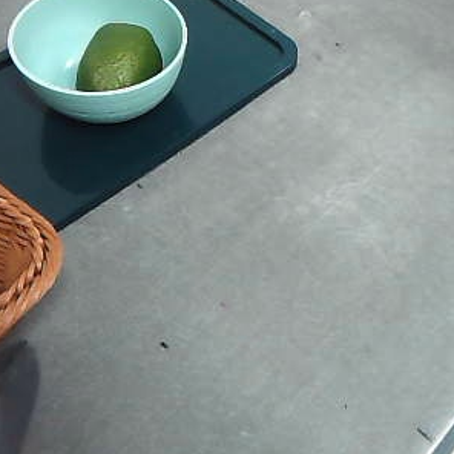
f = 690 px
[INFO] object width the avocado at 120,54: 5.6 cm
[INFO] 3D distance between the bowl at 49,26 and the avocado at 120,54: 5.9 cm
